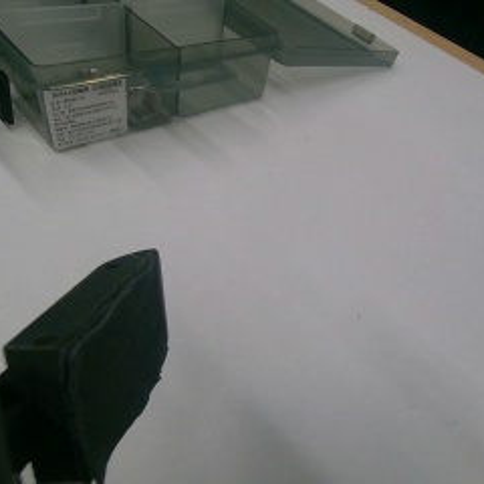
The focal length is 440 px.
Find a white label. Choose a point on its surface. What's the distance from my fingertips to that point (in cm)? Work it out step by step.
Where the fingertips would meet: at (342, 267), depth ≈ 11.2 cm
White label: at (83, 105), depth ≈ 18.8 cm
Ahead = object depth - fingertip depth = 18.8 - 11.2 = 7.6 cm
Right of the fingertips ≈ -10.5 cm
Down from the fingertips ≈ -6.5 cm
Total distance = sqrt(ahead^2 + right^2 + down^2) = sqrt(7.6^2 + (-10.5)^2 + (-6.5)^2) = 14.5 cm
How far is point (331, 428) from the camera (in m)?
0.145
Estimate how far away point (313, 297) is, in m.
0.180
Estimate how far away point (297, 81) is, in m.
0.301
